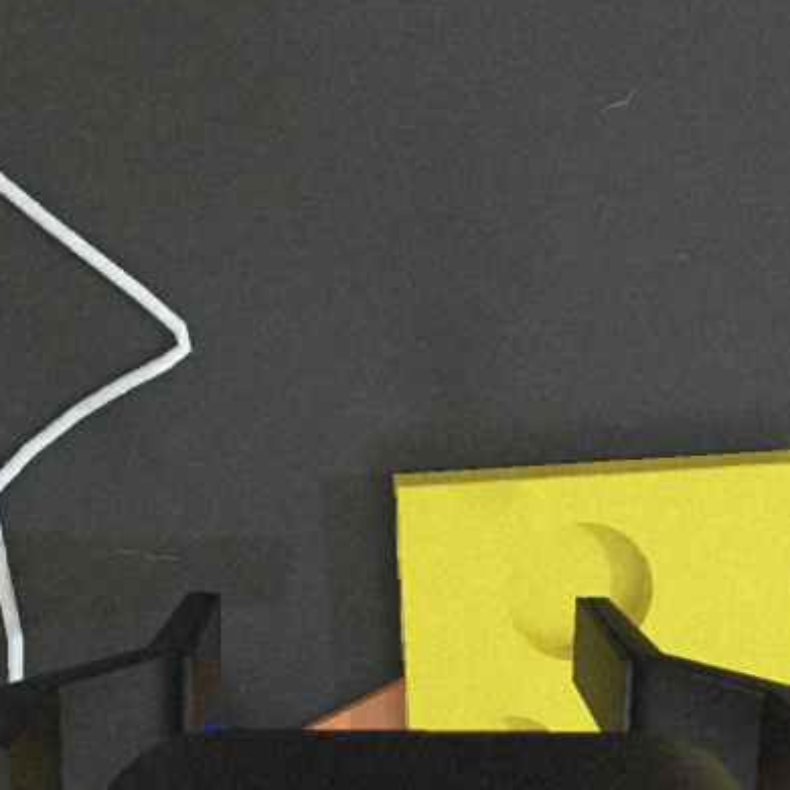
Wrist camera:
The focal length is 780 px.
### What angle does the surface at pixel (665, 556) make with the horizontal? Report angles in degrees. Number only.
0

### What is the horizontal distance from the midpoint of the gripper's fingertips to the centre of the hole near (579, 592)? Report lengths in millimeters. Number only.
47

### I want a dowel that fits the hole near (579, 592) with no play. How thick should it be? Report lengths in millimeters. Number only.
37

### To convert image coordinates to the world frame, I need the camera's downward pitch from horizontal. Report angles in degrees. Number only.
77

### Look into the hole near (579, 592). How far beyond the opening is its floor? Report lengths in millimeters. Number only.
6

